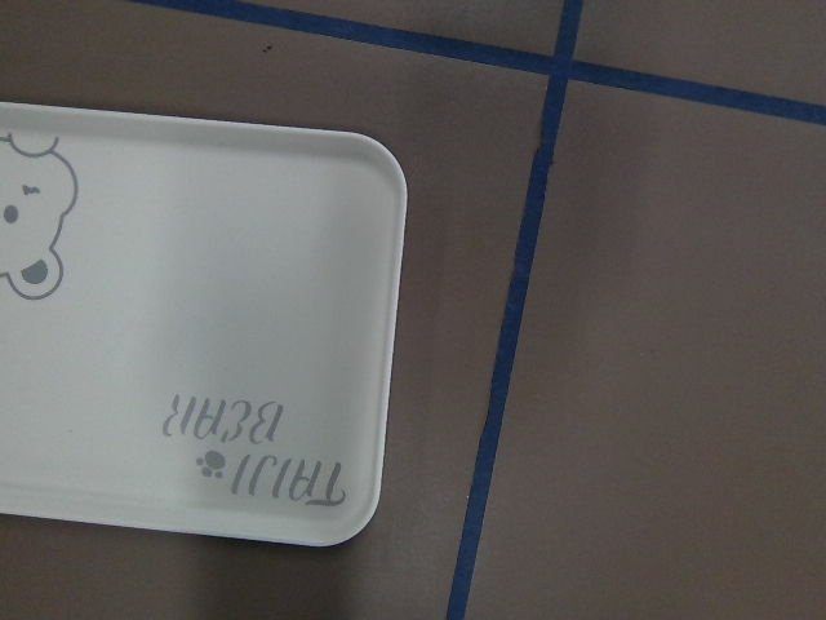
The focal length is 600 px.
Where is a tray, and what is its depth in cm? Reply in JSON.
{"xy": [199, 270], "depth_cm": 33.1}
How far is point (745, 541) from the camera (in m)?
0.33
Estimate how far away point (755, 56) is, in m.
0.32
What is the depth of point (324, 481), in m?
0.34
